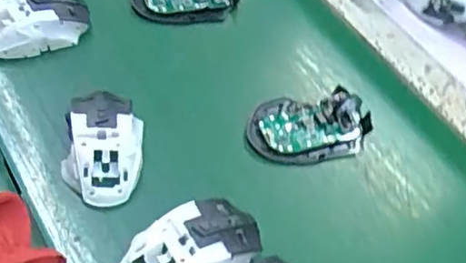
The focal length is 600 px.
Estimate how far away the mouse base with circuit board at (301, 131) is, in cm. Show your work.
Edge pixels: (245, 142), (371, 117)
True size ≈ 11.9 cm
Apparent size = sqrt((371 - 245)^2 + (142 - 117)^2) = 128 px
Depth = focal length * true size / apparent size = 600 * 11.9 / 128 = 55.8 cm
